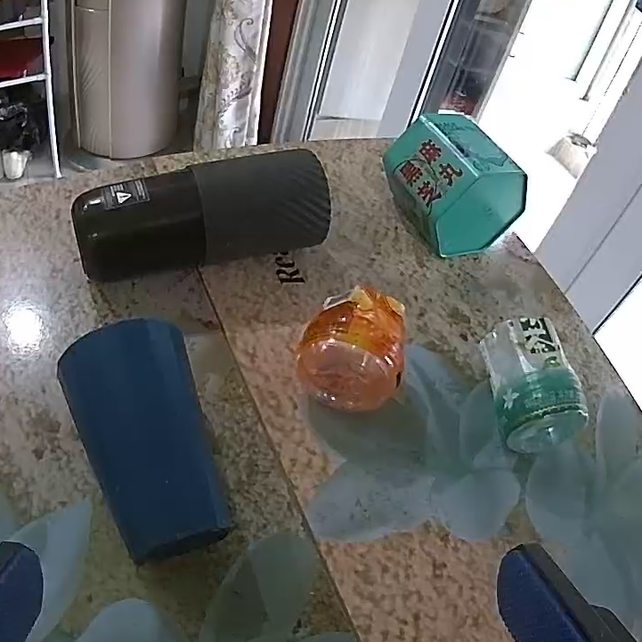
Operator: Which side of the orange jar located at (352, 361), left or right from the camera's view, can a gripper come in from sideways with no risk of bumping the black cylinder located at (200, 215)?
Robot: right
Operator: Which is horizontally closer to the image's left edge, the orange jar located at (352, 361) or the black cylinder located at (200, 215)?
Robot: the black cylinder
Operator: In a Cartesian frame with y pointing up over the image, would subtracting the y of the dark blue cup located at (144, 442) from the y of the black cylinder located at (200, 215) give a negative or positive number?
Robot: positive
